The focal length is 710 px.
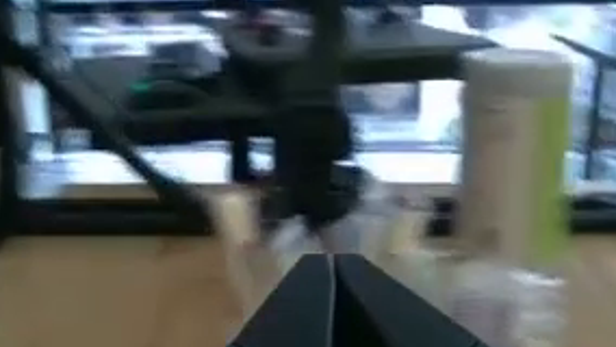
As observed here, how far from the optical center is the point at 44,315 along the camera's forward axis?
0.62 metres

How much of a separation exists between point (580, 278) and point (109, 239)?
1.608 feet

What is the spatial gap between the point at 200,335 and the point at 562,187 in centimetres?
37.4

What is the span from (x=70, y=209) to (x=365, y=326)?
79.0 cm

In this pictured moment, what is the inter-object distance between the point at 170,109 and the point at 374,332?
1.06 m

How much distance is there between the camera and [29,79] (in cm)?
77.3

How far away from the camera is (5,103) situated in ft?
2.47

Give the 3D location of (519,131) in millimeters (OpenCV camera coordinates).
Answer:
(193, -39, 654)

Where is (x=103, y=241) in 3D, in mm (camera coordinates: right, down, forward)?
(-228, 76, 772)

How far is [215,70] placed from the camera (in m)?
1.22

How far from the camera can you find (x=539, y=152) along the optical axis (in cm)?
66.2

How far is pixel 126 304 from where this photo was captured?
0.64m

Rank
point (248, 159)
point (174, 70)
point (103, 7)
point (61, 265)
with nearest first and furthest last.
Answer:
point (61, 265) → point (248, 159) → point (174, 70) → point (103, 7)

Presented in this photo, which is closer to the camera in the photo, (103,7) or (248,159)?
(248,159)

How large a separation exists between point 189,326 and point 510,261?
0.32m

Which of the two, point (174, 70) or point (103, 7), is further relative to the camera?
point (103, 7)

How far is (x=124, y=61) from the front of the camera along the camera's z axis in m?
1.34

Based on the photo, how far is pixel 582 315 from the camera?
2.022ft

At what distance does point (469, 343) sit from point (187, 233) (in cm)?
73.9

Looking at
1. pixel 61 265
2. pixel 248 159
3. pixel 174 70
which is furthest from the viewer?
pixel 174 70

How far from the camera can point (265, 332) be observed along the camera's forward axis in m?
0.08

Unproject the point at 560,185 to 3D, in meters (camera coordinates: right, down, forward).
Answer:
(0.243, 0.011, 0.689)

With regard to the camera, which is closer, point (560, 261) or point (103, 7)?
point (560, 261)
